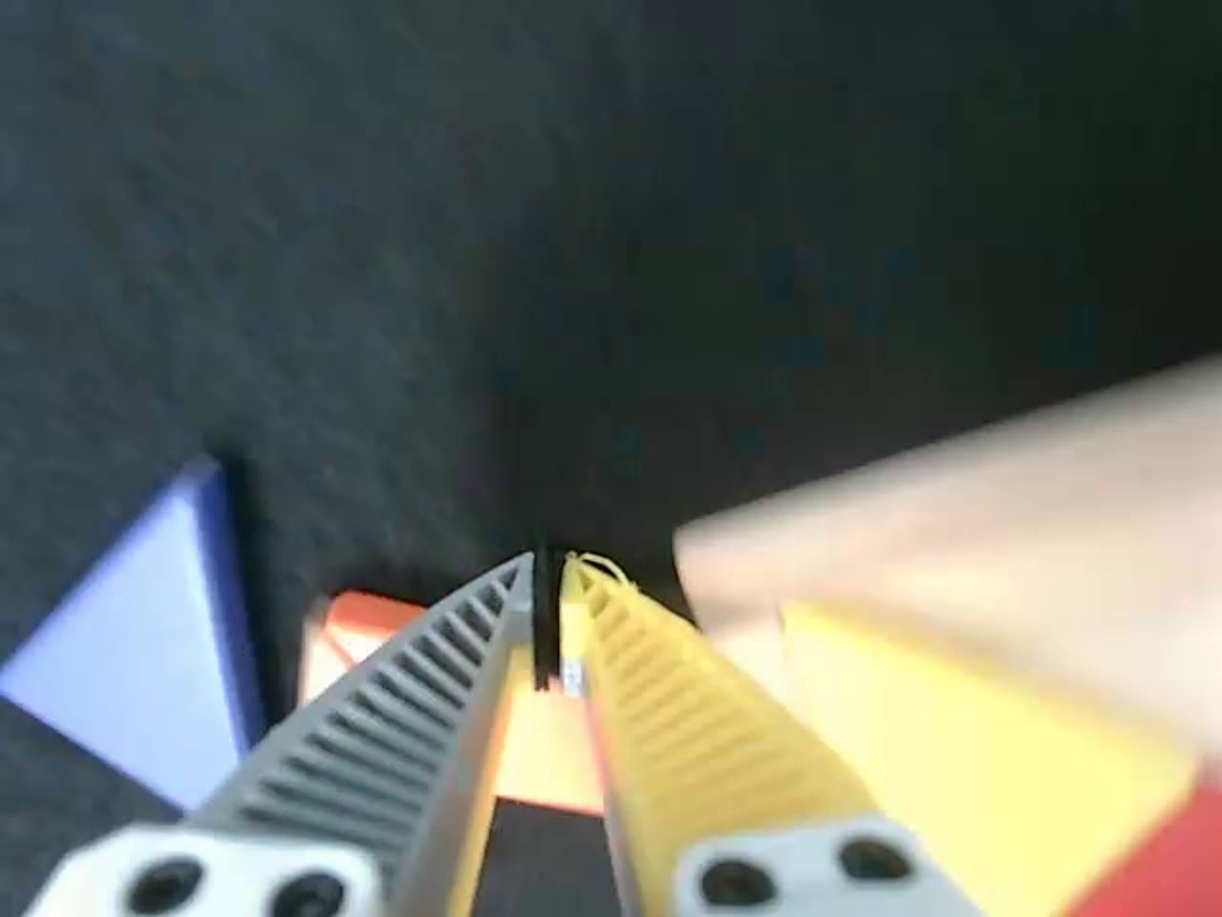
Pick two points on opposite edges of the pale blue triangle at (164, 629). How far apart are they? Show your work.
Actual span ≈ 3.0 cm
Edges: (94, 564), (261, 718)
Apparent span = √((261 − 94)² + (718 − 564)²) = 227 px
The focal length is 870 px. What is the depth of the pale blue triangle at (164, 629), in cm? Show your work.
Depth = focal length × actual span ÷ apparent span = 870 × 3.0 ÷ 227 = 11.5 cm
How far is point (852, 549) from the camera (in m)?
0.108
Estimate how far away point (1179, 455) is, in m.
0.102
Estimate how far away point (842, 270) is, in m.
0.093
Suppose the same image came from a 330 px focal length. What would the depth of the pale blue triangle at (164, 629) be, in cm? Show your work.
Depth = focal length × actual span ÷ apparent span = 330 × 3.0 ÷ 227 = 4.4 cm
